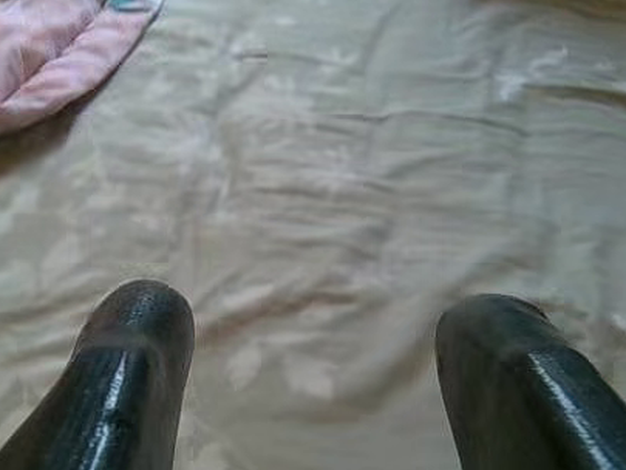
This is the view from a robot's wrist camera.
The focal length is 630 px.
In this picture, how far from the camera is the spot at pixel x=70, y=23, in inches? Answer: 24.1
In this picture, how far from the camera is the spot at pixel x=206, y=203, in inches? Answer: 19.5
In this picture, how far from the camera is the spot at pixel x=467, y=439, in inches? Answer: 3.7
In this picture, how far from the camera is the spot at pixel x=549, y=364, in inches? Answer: 2.9
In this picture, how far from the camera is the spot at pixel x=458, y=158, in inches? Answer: 23.2
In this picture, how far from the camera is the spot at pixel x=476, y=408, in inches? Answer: 3.5
